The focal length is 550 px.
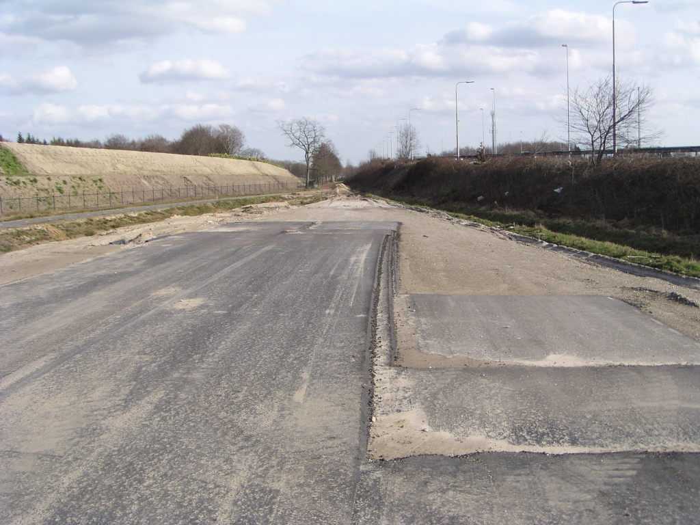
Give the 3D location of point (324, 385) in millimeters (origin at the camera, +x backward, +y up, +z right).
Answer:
(-6152, -1383, -287)

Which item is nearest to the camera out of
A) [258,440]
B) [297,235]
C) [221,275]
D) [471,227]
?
[258,440]

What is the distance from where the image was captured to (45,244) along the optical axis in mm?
22875

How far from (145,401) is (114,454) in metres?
1.11

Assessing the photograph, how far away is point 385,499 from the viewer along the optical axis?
402 centimetres

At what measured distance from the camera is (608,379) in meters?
6.29

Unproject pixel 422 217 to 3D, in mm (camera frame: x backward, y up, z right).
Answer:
(-32219, 2627, 4232)

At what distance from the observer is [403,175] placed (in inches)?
2847

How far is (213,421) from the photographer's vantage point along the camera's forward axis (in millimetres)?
5285

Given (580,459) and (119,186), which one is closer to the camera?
(580,459)

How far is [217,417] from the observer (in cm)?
537

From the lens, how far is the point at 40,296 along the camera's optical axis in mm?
10883

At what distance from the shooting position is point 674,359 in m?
6.91

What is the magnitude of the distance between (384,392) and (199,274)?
27.0 feet

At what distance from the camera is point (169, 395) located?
591 cm

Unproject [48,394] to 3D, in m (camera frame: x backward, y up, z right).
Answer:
(-5.96, -1.43, -3.27)

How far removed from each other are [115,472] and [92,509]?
50cm

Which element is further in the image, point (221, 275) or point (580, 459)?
point (221, 275)

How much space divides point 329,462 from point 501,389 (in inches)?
93.8

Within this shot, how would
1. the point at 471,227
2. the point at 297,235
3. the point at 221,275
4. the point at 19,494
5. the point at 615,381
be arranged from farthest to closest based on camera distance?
the point at 471,227 > the point at 297,235 > the point at 221,275 > the point at 615,381 > the point at 19,494

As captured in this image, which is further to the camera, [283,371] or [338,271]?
[338,271]

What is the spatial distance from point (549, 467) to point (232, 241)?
16.8 meters

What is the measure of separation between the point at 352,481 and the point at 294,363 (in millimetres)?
2778
